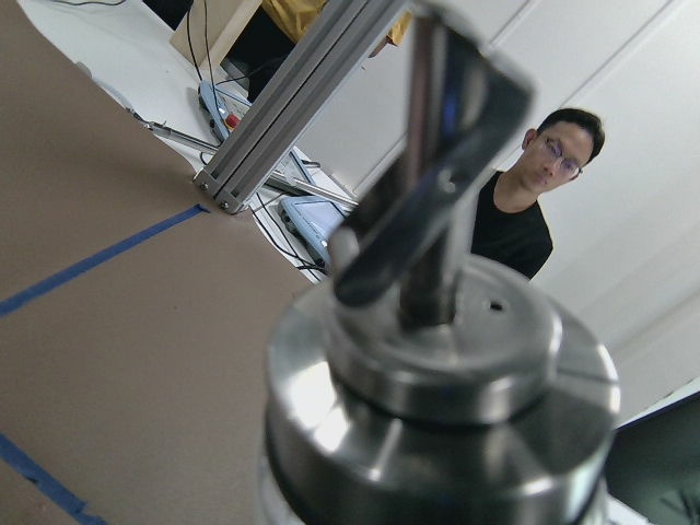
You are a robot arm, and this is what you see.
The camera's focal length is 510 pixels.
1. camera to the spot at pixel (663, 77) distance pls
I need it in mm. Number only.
2140
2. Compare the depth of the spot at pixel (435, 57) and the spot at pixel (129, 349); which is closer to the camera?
spot at pixel (435, 57)
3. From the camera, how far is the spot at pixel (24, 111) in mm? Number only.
501
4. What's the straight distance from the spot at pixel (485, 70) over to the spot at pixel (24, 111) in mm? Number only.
536
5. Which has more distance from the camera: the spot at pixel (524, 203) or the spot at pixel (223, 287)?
spot at pixel (524, 203)
